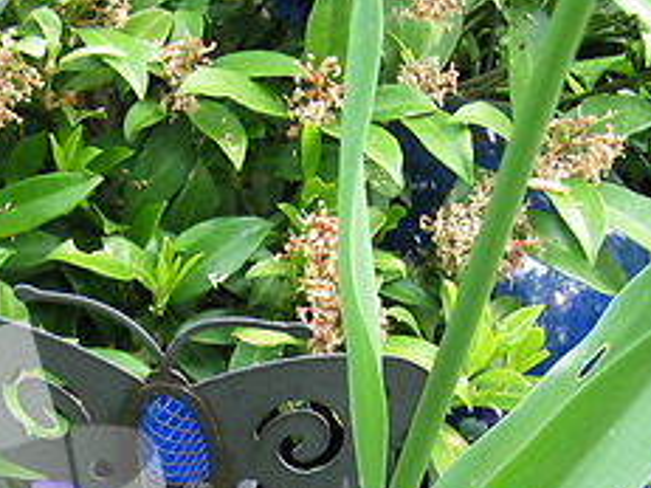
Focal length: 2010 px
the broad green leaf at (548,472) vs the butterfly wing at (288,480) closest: the broad green leaf
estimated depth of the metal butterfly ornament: 23.5 inches
